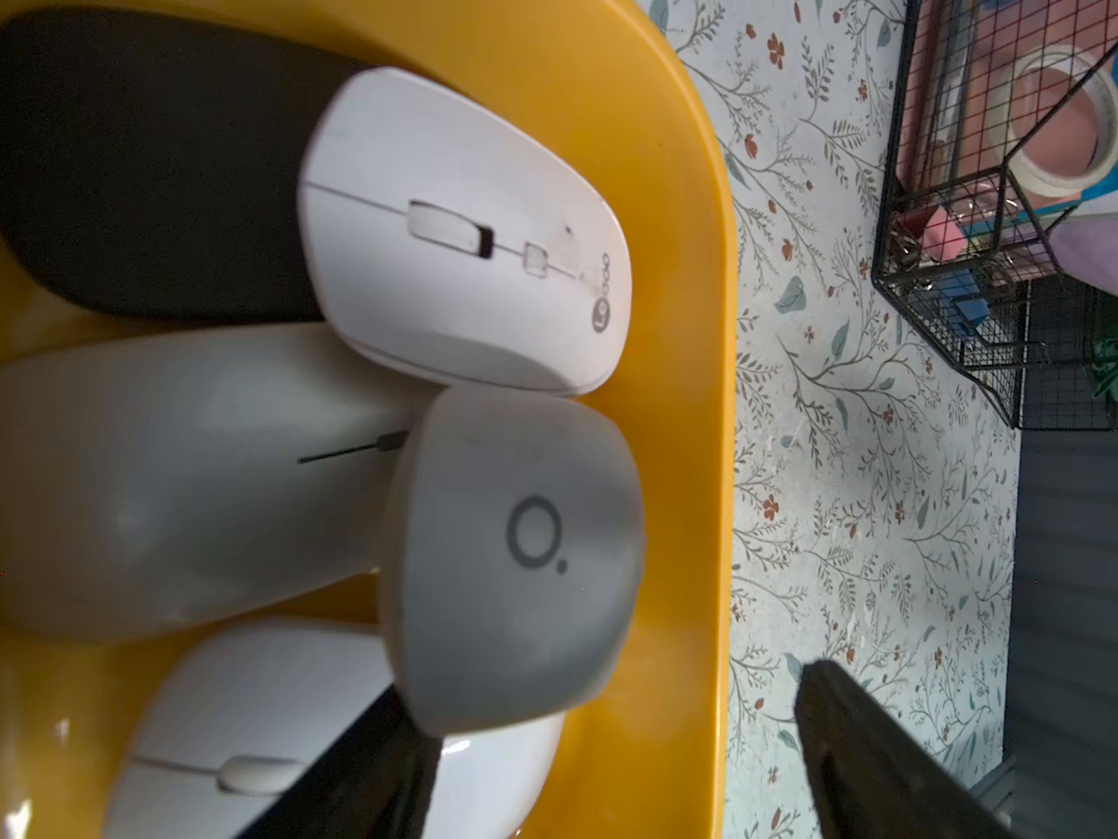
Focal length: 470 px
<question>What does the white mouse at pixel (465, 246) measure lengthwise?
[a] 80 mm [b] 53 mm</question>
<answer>[a] 80 mm</answer>
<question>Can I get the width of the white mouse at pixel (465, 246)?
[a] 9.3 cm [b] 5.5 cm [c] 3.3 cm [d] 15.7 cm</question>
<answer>[b] 5.5 cm</answer>
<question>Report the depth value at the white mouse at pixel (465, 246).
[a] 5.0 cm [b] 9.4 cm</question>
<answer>[b] 9.4 cm</answer>
